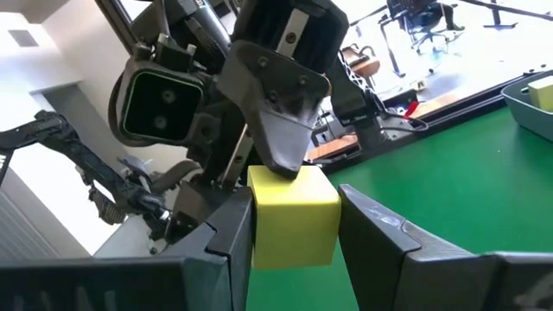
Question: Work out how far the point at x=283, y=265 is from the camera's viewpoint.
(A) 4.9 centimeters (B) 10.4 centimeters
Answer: B

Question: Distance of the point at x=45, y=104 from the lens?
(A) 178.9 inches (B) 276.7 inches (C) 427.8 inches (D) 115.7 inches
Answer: D

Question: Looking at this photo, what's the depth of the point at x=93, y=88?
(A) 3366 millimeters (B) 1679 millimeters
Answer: A

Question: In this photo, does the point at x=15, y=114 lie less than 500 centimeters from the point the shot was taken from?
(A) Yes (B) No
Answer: A

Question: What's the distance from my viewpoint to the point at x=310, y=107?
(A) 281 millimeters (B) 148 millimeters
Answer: B

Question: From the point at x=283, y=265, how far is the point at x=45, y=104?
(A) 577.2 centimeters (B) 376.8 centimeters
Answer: B

